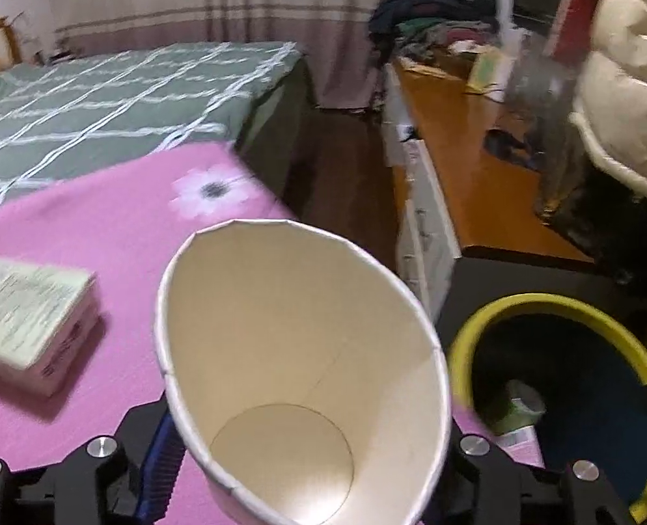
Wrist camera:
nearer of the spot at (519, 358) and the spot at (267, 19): spot at (519, 358)
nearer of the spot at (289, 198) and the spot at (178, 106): spot at (178, 106)
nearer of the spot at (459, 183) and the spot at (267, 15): spot at (459, 183)
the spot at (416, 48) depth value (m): 1.80
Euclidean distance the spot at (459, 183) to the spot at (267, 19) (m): 2.37
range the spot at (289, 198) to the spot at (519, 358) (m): 1.59
